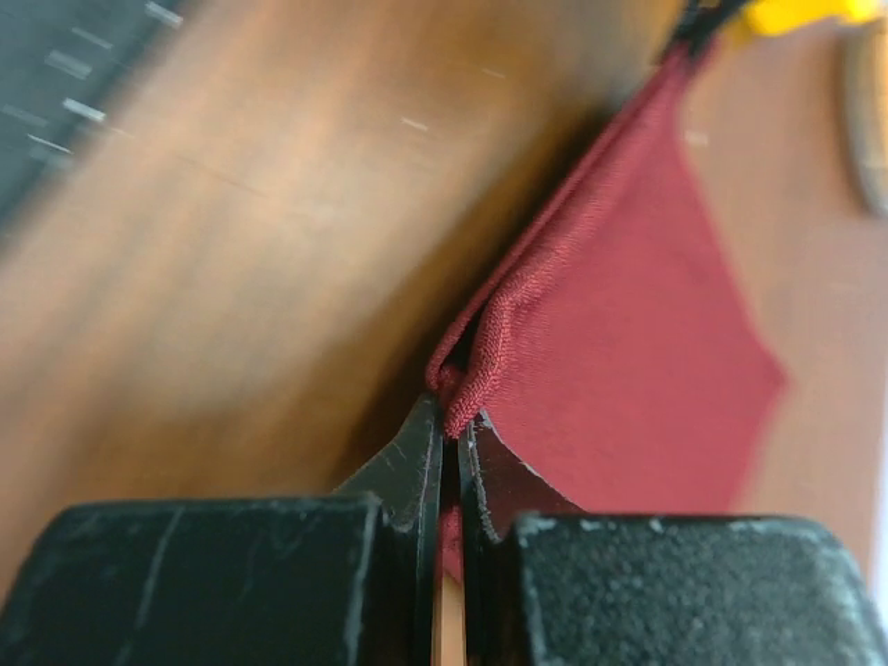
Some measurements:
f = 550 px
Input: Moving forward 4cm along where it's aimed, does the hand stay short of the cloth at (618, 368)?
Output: Yes.
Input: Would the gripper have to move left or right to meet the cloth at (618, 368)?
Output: right
